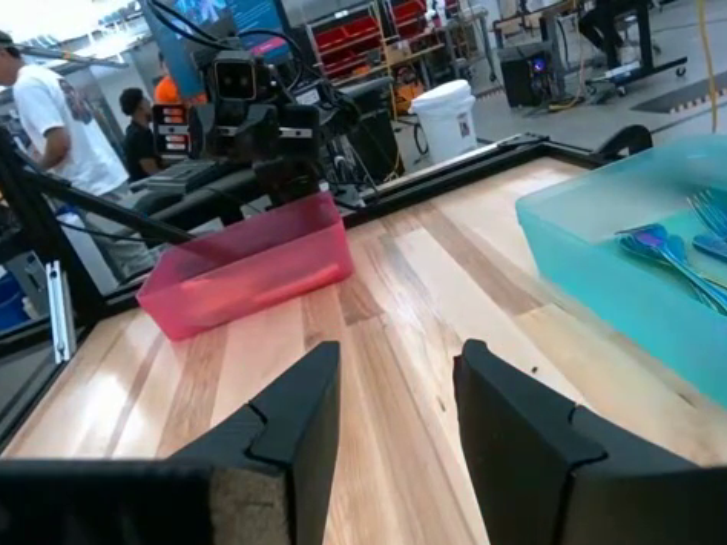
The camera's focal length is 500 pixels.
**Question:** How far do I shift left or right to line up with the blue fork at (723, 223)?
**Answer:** 0.31 meters right.

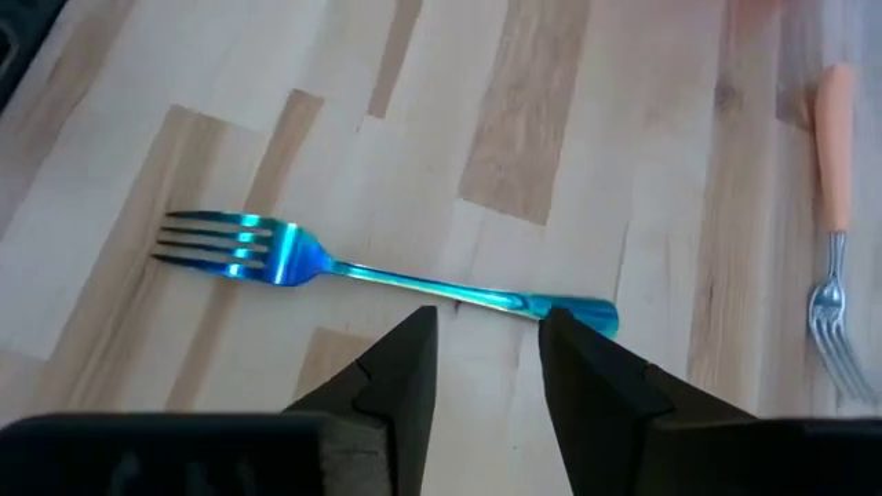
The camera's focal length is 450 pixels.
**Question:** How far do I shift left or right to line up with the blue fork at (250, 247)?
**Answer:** 0.09 meters left.

